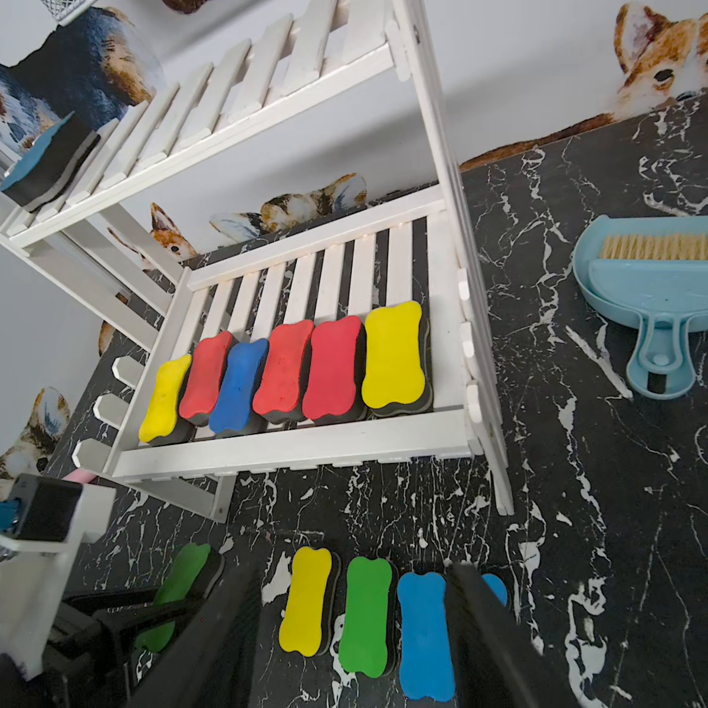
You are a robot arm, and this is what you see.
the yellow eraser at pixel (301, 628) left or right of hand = left
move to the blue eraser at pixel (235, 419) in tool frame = left by 83 millimeters, down by 68 millimeters and forward by 162 millimeters
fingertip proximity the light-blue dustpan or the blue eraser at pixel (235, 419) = the blue eraser
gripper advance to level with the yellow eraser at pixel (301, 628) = 129 millimeters
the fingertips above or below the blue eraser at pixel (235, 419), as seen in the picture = below
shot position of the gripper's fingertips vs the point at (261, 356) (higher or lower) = lower
